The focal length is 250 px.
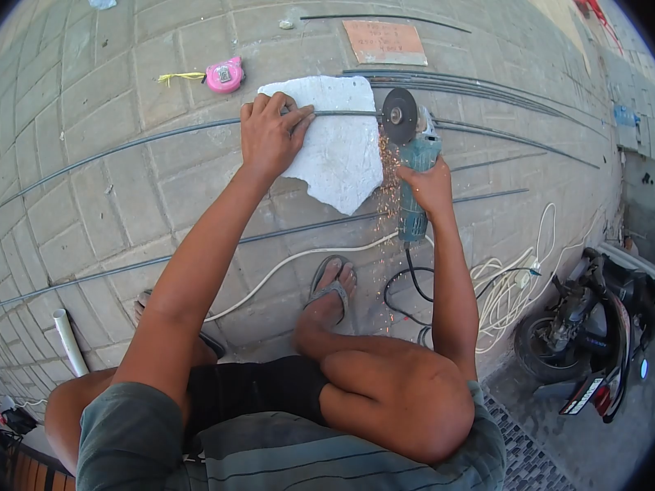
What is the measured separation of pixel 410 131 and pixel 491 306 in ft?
2.78

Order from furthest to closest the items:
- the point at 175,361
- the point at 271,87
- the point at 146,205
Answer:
1. the point at 146,205
2. the point at 271,87
3. the point at 175,361

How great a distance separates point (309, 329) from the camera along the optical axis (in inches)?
19.65

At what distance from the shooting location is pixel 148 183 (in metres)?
0.39

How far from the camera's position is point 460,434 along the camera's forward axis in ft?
0.51

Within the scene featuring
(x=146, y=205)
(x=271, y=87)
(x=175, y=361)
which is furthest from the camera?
(x=146, y=205)

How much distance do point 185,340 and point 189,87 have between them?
0.44 m

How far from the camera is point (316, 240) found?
536mm

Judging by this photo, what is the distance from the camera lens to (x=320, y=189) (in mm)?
426

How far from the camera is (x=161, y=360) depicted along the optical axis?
18.6 centimetres

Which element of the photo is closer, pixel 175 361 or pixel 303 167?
pixel 175 361

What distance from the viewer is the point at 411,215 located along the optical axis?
1.425 ft

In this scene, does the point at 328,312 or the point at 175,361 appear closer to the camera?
the point at 175,361

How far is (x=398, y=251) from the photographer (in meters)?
0.60

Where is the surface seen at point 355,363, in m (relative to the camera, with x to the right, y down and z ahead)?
(0.035, 0.142, 0.281)

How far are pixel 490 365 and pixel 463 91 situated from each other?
4.697ft

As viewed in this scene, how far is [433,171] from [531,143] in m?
0.74

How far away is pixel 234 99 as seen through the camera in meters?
0.40

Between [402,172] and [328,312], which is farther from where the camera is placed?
[328,312]

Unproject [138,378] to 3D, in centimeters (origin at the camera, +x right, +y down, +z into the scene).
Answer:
(-17.9, 12.7, 16.4)

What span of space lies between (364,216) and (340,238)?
70mm

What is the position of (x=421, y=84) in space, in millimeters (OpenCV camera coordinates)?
(228, -386, 485)

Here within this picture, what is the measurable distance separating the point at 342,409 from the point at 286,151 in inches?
13.59
